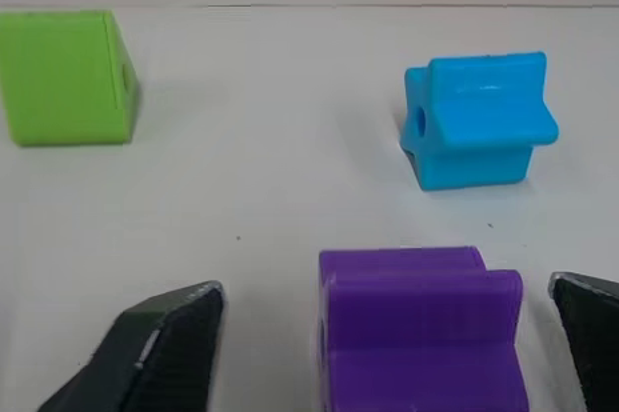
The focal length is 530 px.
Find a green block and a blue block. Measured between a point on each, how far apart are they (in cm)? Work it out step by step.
Green block: pixel (67, 82), depth ≈ 13.4 cm
Blue block: pixel (476, 122), depth ≈ 12.8 cm
Offset in the image plane ≈ 10.5 cm
Depth offset = 13.4 − 12.8 = 0.6 cm
Straight-line distance = √(offset in the image plane² + depth offset²) = √(10.5² + 0.6²) = 10.5 cm
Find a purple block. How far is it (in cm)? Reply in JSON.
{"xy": [418, 358], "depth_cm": 8.2}
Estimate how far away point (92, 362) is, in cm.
6.5
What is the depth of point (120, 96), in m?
0.139
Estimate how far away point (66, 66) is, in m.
0.133
